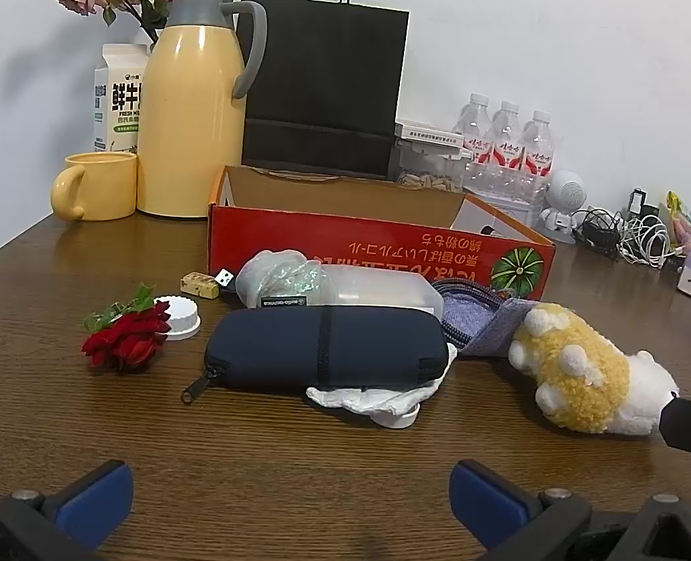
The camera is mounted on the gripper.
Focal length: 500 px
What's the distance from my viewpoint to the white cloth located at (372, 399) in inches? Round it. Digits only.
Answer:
10
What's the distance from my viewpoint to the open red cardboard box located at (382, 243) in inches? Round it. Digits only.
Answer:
17
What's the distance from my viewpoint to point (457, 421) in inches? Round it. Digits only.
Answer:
11
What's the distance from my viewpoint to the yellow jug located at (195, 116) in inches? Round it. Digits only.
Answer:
22
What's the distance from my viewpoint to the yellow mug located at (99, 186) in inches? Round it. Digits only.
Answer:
22
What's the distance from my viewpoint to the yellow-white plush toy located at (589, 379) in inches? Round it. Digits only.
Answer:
11
